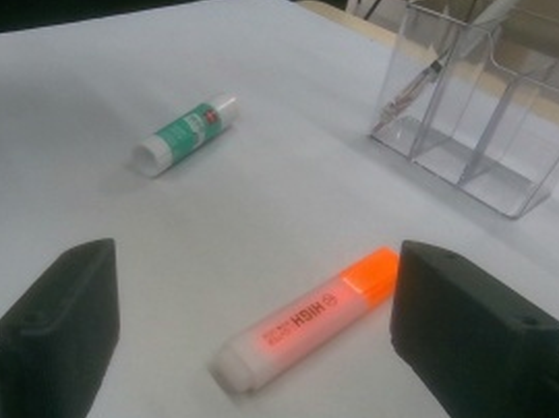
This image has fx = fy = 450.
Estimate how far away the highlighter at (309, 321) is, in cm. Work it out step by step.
Actual size ~ 2.3 cm
Opposite edges: (296, 300), (323, 342)
Size in the image = sqrt((323 - 296)**2 + (342 - 300)**2) = 50 px
Distance = focal length * actual size / size in the image = 450 * 2.3 / 50 = 20.7 cm
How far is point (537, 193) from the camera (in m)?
0.281
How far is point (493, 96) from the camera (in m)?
0.272
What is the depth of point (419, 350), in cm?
9.0
